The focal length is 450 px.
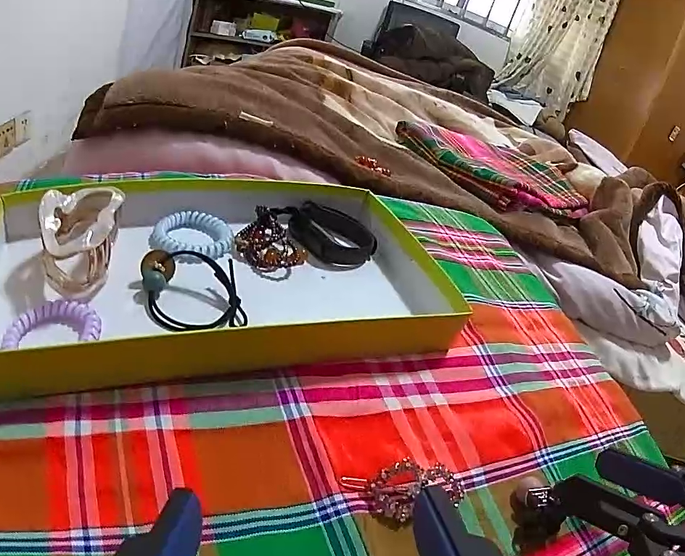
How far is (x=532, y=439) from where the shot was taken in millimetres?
234

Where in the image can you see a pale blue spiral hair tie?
(191, 235)

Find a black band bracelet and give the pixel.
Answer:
(334, 235)

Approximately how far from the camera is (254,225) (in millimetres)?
306

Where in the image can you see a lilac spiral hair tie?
(51, 325)

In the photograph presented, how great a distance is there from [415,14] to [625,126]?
4.099ft

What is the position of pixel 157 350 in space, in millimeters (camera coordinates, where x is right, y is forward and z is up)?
(-78, 176, -29)

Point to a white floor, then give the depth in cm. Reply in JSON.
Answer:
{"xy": [264, 299], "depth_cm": 25.8}

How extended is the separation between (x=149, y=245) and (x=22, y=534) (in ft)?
0.64

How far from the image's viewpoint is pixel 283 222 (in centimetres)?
33.5

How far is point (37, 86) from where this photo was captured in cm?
98.6

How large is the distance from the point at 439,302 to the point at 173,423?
0.592 feet

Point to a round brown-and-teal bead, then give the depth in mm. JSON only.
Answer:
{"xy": [156, 269], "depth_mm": 233}

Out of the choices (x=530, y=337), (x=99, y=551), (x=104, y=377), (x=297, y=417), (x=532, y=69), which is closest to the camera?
(x=99, y=551)

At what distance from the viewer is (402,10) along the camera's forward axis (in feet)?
7.24

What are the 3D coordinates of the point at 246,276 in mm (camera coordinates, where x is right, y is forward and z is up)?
(-58, 271, 2)

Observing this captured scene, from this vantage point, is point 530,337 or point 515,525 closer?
point 515,525

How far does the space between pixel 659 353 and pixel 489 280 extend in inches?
21.33

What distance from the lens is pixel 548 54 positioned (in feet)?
7.28

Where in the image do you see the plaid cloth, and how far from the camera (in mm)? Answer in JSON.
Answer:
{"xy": [240, 462], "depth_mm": 170}

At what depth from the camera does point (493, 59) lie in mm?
2329

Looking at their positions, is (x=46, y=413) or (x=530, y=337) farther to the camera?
(x=530, y=337)

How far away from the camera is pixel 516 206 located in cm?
70.1
